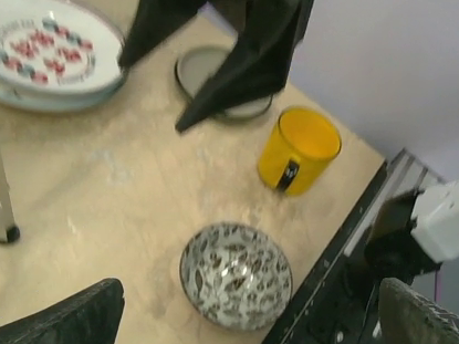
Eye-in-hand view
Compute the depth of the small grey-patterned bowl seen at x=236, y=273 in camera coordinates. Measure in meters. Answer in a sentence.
In this image, the depth of the small grey-patterned bowl seen at x=236, y=273 is roughly 0.481 m.
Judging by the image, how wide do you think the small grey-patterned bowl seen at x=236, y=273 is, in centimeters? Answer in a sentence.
The estimated width of the small grey-patterned bowl seen at x=236, y=273 is 11.7 cm.
